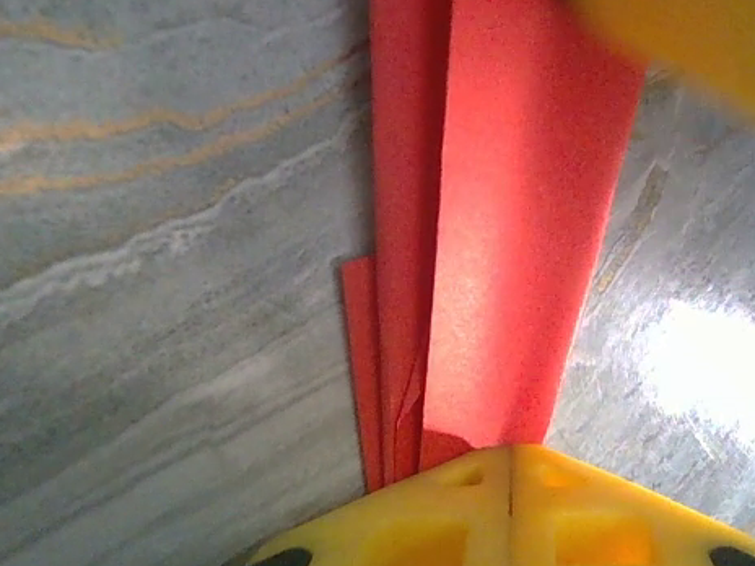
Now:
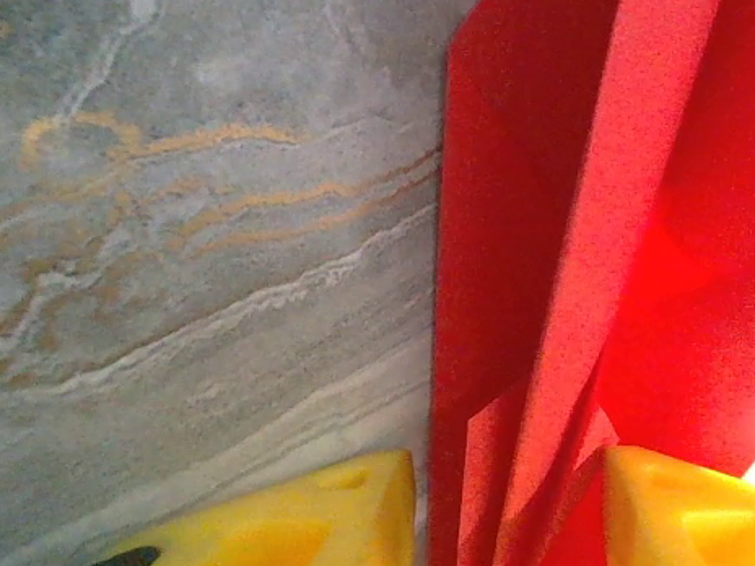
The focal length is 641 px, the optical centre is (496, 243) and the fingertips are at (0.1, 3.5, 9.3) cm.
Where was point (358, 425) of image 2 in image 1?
[242, 439]
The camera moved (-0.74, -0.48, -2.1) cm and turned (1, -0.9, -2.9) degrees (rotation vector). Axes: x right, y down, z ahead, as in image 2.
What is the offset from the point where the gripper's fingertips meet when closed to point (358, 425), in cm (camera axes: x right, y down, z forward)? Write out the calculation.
Same point in image 1: (242, 439)
Lens distortion: small
Corrected for the turn = (242, 439) rotated by (-1, 0.9, 2.9) degrees = (242, 437)
Shift in x = 242 - 358 = -116 px
Pixels from centre = 242 - 496 = -254 px
Depth = (focal length · move right - pixels from centre · move ahead) / shift = (641 · (-0.74) - (-254) · (-2.1)) / (-116) = (-474.34 - 533.4) / (-116) = -1007.74 / (-116) = 8.7 cm
Right of the camera = (x - centre x) · depth / focal length = (358 - 496) · 8.7 / 641 = -1.9 cm
Down from the camera = (y - centre y) · depth / focal length = (425 - 243) · 8.7 / 641 = 2.5 cm
Offset = (right, down, depth) - fingertips = (-1.9, 2.5, 8.7) - (0.1, 3.5, 9.3) = (-2.0, -1.0, -0.6) cm
Between the fingers? maybe
